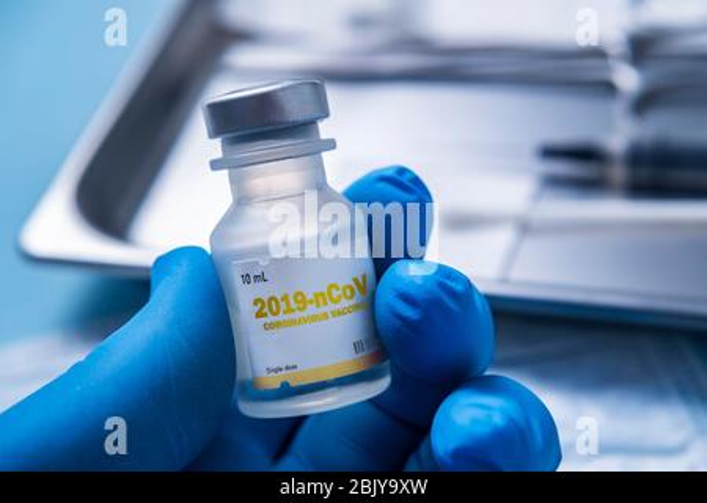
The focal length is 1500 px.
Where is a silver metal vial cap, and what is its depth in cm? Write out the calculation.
Pixel: (267, 123)
Endpoints: (208, 132), (327, 112)
Span in the image = √((327 − 208)² + (132 − 112)²) = 121 px
Actual span ≈ 1.9 cm
Depth = focal length × actual span / span in the image = 1500 × 1.9 / 121 = 23.6 cm
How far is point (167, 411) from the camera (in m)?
0.25
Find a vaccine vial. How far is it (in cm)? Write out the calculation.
Pixel: (291, 257)
Endpoints: (263, 87), (319, 411)
Span in the image = √((319 − 263)² + (411 − 87)²) = 329 px
Actual span ≈ 5.2 cm
Depth = focal length × actual span / span in the image = 1500 × 5.2 / 329 = 23.7 cm
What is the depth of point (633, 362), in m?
0.33
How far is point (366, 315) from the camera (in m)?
0.25
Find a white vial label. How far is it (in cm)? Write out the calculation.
Pixel: (307, 319)
Endpoints: (239, 312), (374, 326)
Span in the image = √((374 − 239)² + (326 − 312)²) = 136 px
Actual span ≈ 2.2 cm
Depth = focal length × actual span / span in the image = 1500 × 2.2 / 136 = 24.3 cm
